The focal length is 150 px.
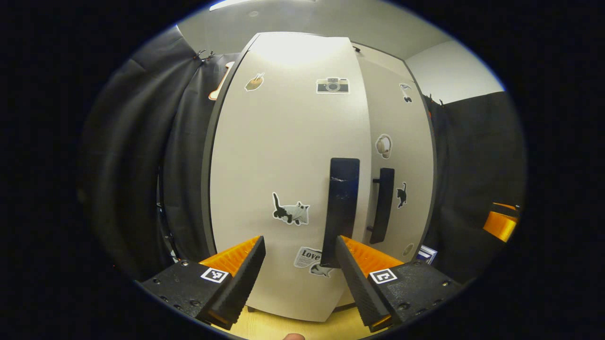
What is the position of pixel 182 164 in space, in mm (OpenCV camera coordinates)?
(-557, -42, 537)

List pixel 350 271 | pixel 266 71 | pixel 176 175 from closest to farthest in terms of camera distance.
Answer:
1. pixel 350 271
2. pixel 266 71
3. pixel 176 175

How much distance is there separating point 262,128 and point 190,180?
606 mm

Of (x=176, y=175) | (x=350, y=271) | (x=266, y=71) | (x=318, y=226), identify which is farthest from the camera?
(x=176, y=175)

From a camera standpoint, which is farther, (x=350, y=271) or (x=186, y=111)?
(x=186, y=111)

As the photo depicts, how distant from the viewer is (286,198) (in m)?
0.173

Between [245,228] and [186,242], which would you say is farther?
[186,242]

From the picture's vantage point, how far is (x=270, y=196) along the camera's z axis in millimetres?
175

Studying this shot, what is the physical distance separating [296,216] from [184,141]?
701 millimetres

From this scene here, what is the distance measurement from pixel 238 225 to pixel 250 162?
0.098 metres

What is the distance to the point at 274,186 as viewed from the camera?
0.576 ft

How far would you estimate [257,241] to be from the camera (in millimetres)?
129

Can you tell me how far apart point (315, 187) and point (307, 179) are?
0.013m

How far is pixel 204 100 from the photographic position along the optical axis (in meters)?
0.570

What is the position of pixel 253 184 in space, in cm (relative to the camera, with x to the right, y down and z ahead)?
(-6.0, 1.7, 17.9)

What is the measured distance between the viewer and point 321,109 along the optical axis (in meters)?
0.177

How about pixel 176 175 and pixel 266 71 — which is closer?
pixel 266 71

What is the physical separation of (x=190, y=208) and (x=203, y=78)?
816mm

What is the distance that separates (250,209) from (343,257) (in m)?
0.127

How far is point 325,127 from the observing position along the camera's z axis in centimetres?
17.4

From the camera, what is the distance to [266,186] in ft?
0.580

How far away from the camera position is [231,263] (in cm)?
8.4

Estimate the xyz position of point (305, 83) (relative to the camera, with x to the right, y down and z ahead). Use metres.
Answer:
(0.004, -0.147, 0.185)
